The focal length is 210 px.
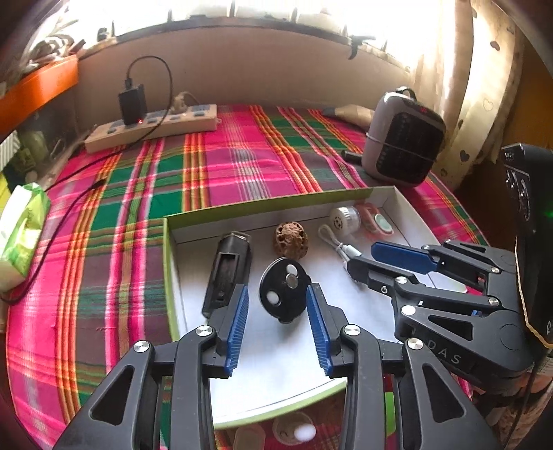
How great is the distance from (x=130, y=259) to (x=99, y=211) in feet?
0.300

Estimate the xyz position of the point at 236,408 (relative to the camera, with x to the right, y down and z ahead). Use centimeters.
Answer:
(-2.6, 11.1, 10.2)

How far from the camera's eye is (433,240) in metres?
0.178

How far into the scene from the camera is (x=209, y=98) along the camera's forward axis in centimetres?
39.3

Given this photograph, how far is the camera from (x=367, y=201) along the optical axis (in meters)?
0.220

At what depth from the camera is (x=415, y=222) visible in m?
0.197

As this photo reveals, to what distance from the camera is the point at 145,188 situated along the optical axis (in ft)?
0.693

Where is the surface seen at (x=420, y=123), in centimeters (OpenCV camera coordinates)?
(18.9, -14.7, 20.3)

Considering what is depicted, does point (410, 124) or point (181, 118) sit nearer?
point (410, 124)

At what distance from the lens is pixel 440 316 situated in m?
0.076

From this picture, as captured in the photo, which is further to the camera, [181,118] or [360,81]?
[360,81]

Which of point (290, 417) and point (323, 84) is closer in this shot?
point (290, 417)

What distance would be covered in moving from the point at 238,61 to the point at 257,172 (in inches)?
12.82

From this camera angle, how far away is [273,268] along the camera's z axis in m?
0.144

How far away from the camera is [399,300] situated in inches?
3.92

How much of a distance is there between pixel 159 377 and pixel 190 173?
0.733ft

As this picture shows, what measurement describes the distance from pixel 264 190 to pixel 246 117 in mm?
229
